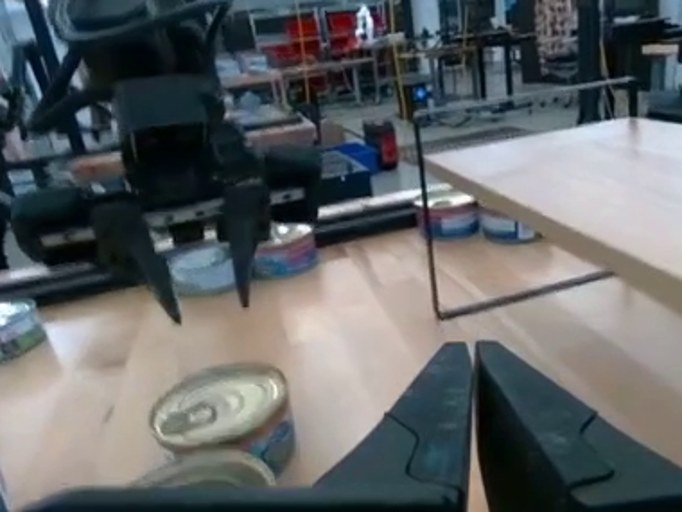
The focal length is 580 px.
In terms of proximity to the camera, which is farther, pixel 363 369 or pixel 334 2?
pixel 334 2

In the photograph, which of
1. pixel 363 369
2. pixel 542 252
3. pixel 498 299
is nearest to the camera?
pixel 363 369

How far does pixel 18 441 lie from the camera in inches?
17.47

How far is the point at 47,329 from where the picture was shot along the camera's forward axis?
0.647 metres

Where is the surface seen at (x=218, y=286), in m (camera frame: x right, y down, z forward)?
(-0.133, 0.035, 0.666)

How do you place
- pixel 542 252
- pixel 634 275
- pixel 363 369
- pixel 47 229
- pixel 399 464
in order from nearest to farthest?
pixel 399 464 < pixel 634 275 < pixel 47 229 < pixel 363 369 < pixel 542 252

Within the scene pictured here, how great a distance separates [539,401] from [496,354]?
2.0cm

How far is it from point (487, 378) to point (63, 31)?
0.373 metres

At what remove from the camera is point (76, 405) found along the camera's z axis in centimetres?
48.0

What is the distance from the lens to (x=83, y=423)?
0.451m

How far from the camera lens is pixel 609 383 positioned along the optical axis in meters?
0.378

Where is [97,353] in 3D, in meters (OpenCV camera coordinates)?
(-0.223, 0.091, 0.568)

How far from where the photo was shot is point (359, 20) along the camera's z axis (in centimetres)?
428.6

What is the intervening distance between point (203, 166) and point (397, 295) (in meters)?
0.251

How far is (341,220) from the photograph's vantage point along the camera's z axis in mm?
801

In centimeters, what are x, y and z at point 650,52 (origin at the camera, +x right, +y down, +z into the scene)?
(182.9, -120.0, 327.8)

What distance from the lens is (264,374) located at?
0.398m

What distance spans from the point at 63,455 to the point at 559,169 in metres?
0.388

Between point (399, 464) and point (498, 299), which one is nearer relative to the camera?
point (399, 464)

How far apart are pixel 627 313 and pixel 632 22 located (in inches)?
138.52

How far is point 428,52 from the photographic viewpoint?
436.9cm

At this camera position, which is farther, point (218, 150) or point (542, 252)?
point (542, 252)

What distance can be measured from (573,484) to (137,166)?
36.9cm
